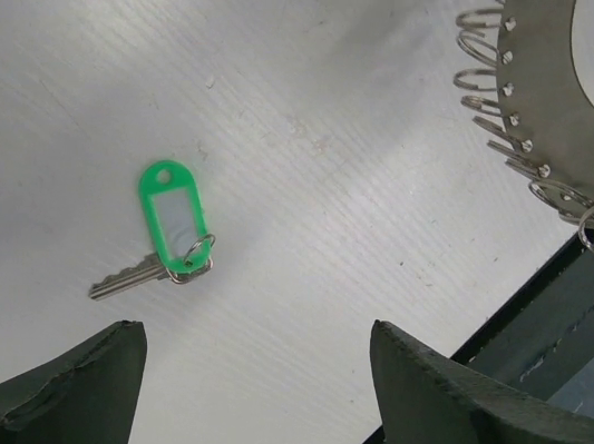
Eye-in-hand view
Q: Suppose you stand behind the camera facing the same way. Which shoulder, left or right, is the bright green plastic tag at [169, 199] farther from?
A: right
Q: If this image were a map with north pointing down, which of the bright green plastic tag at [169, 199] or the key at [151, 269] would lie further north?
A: the key
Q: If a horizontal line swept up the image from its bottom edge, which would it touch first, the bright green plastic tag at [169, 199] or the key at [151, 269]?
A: the key
